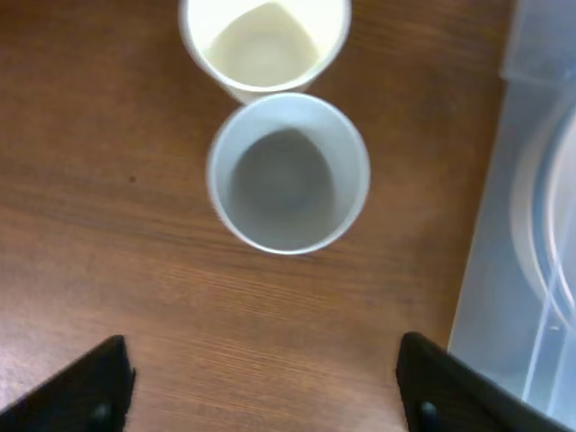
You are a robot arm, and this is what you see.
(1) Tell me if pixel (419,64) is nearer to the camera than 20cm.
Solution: No.
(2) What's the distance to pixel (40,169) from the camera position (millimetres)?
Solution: Around 264mm.
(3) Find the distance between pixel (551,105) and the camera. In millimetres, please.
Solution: Around 274mm.
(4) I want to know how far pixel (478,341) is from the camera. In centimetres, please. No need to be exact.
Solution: Around 28cm.
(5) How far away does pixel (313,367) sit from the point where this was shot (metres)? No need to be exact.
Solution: Around 0.28m.
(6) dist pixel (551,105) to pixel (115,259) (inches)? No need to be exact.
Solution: Around 13in.
